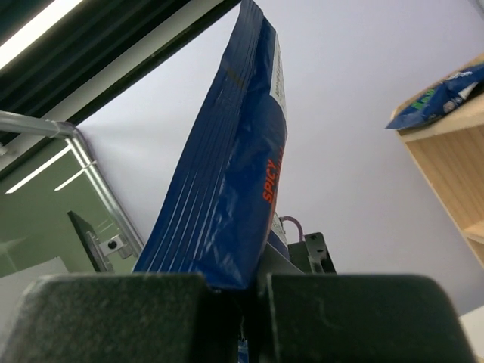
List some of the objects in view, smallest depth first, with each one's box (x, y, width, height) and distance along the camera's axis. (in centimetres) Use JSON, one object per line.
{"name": "wooden shelf", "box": [397, 95, 87, 172], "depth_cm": 54.9}
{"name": "metal pipe frame", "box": [0, 111, 144, 145], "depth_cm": 65.5}
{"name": "fluorescent ceiling light", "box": [0, 0, 82, 69], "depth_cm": 167.8}

